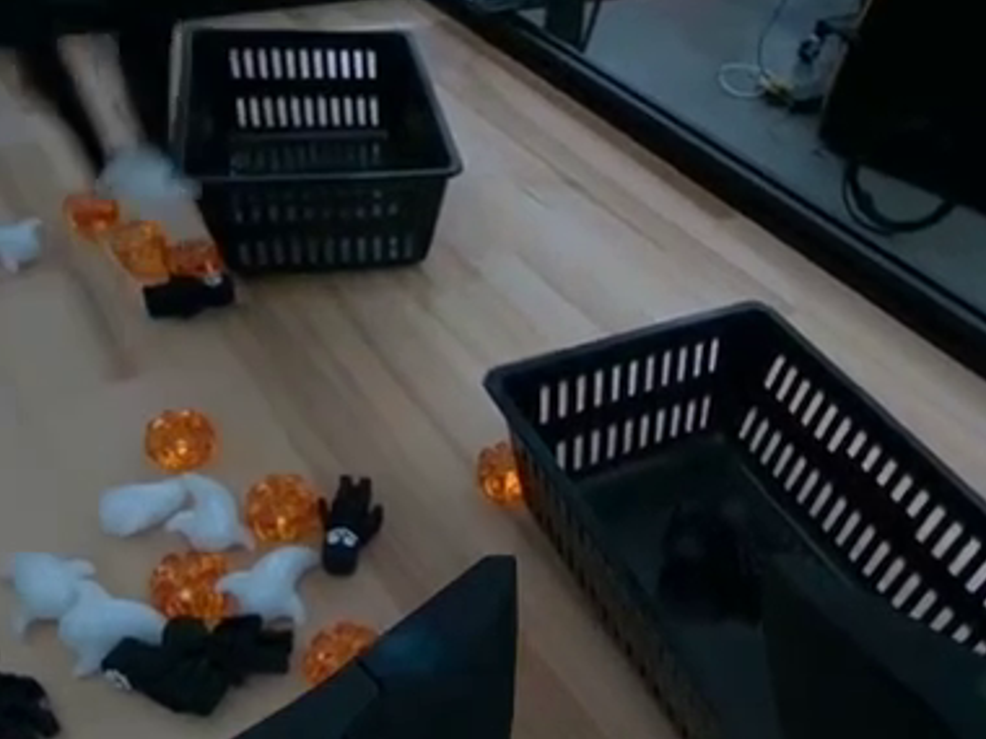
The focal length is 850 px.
State whether the basket near 315,151 appears left or right of the gripper.
Answer: left
Along the approach axis only, how far from the fingertips to the basket near 315,151? I need it in millimetres. Digits only.
Answer: 363
Can you see if the tiny orange pumpkin trinket near 182,442 is left of the fingertips?
Answer: yep
Along the approach direction, how far must the gripper still advance to reach the tiny orange pumpkin trinket near 182,442? I need it in millimetres. Digits only.
Answer: 177
